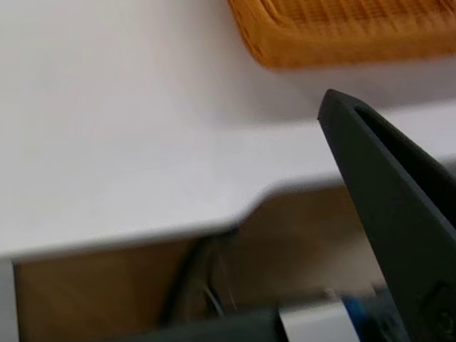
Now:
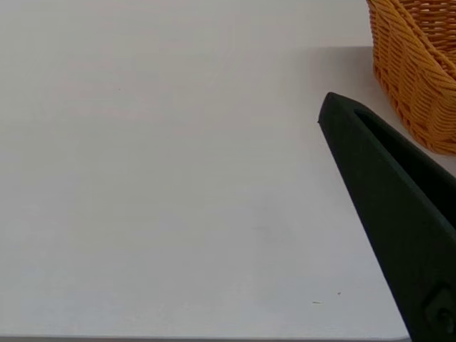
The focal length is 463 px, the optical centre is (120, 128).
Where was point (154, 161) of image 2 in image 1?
[41, 100]
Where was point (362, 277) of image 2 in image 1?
[208, 178]
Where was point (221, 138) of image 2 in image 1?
[98, 72]
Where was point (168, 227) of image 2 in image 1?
[57, 157]
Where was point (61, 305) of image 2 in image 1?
out of view
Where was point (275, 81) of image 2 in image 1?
[144, 12]
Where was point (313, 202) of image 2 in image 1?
[174, 122]
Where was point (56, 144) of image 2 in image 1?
out of view
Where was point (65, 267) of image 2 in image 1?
out of view
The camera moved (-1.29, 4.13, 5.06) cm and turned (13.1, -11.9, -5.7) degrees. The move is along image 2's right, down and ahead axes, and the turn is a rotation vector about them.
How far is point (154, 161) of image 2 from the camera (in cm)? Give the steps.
In image 1: (41, 100)
Lens distortion: small
Without the rotation = (41, 100) rotated by (-13.1, 11.9, 5.7) degrees = (136, 204)
Shift in y = 204 - 161 = 43 px
Pixels from centre = 204 - 128 = 76 px
Depth = (focal length × move down - pixels from centre × move ahead) / shift = (463 × 4.13 - 76 × 5.06) / 43 = (1912.19 - 384.56) / 43 = 1527.63 / 43 = 35.5 cm
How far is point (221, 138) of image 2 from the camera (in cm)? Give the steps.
In image 1: (98, 72)
Lens distortion: small
Without the rotation = (98, 72) rotated by (-13.1, 11.9, 5.7) degrees = (195, 181)
Shift in y = 181 - 138 = 43 px
Pixels from centre = 181 - 128 = 53 px
Depth = (focal length × move down - pixels from centre × move ahead) / shift = (463 × 4.13 - 53 × 5.06) / 43 = (1912.19 - 268.18) / 43 = 1644.01 / 43 = 38.2 cm
